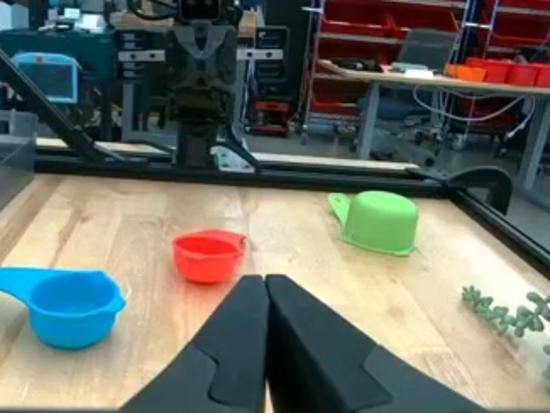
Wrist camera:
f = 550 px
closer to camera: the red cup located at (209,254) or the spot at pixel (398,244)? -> The red cup located at (209,254)
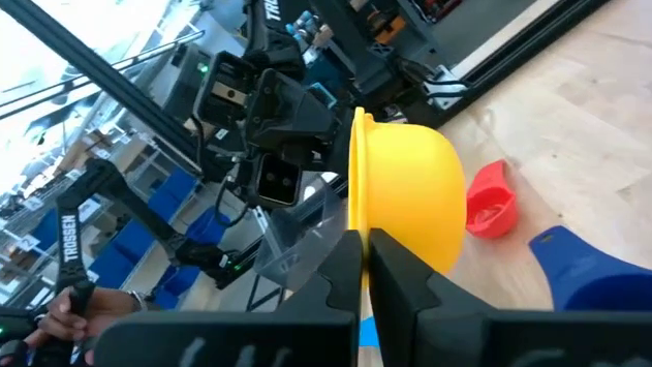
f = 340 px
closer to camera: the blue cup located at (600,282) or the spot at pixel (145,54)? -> The blue cup located at (600,282)
